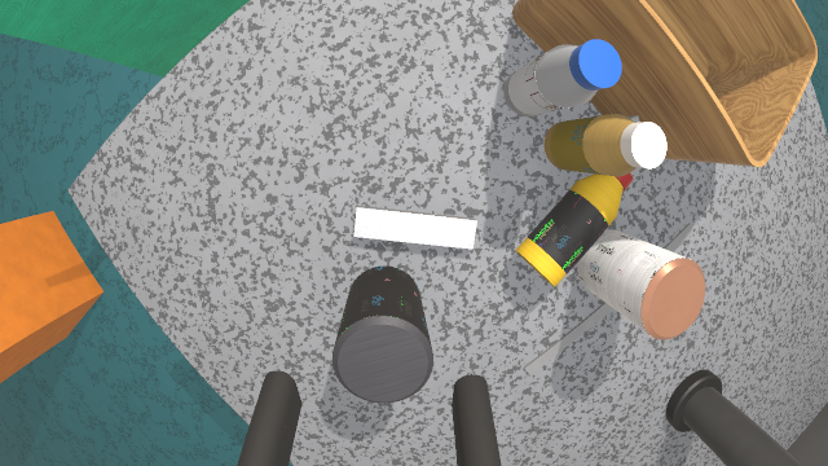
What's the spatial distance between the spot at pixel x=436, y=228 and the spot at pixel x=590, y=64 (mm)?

188 millimeters

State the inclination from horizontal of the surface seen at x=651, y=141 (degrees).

0 degrees

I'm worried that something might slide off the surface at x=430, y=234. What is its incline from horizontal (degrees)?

0 degrees

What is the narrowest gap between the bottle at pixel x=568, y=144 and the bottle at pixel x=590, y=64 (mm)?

16 millimeters

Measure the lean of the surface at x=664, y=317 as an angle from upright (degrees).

90 degrees

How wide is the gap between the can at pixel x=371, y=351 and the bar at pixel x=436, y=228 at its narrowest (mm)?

25 millimeters

